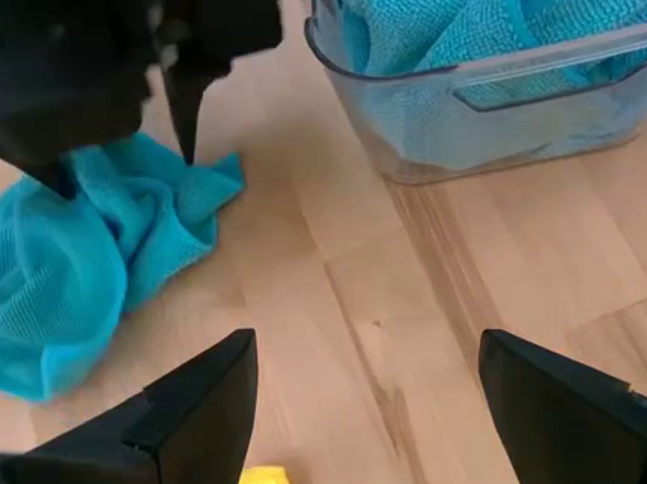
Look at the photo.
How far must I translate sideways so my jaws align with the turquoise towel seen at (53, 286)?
About 0.152 m left, I think.
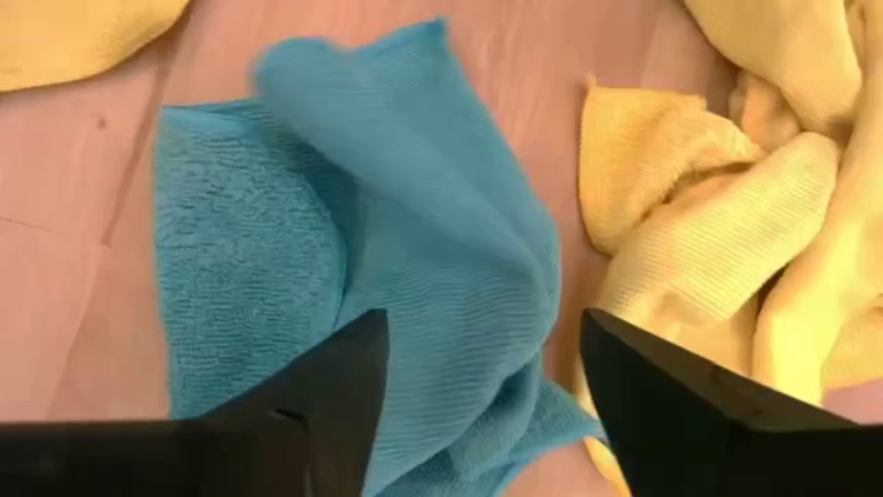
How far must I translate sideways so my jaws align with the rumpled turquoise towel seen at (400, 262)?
About 0.026 m left, I think.
